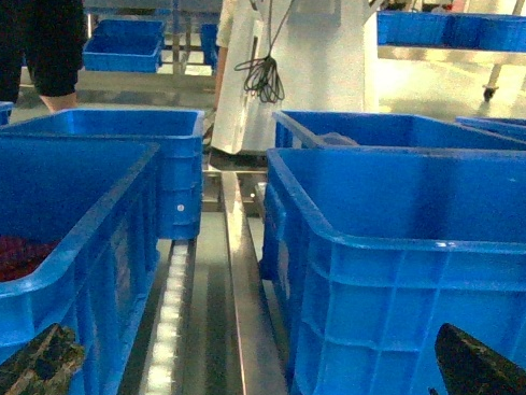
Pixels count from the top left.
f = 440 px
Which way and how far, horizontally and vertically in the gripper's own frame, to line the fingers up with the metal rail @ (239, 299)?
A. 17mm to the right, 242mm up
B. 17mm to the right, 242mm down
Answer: B
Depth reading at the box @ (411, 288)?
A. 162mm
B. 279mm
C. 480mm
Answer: B
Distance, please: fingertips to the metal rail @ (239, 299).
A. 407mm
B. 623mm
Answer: A
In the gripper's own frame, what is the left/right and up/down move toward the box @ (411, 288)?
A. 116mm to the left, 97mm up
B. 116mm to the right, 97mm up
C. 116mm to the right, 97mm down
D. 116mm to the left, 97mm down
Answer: C
